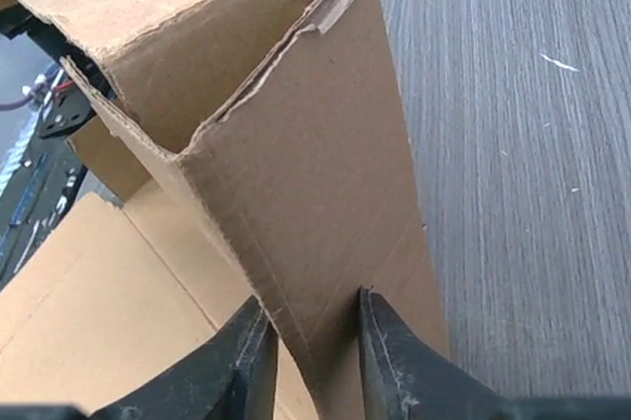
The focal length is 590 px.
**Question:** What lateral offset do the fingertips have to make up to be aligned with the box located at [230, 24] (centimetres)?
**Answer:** 1.4 cm left

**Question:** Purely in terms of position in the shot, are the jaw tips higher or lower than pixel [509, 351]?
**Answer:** higher

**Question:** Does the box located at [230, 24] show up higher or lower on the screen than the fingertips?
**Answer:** higher

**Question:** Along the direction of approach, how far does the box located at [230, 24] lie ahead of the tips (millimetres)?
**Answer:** 10 mm

